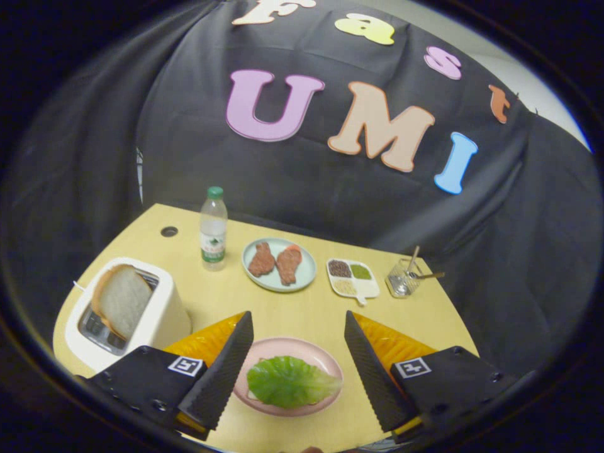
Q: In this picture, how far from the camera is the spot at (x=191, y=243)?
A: About 21.8 inches.
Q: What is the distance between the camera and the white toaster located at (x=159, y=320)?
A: About 7.1 inches.
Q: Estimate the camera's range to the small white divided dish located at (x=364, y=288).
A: About 22.0 inches.
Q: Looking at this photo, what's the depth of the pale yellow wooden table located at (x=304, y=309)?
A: About 18.2 inches.
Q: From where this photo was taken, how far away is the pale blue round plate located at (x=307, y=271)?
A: About 22.5 inches.
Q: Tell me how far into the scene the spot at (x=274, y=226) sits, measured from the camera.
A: About 33.3 inches.
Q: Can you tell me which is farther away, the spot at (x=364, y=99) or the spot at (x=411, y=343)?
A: The spot at (x=364, y=99).
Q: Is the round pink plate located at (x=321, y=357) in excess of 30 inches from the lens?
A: No.
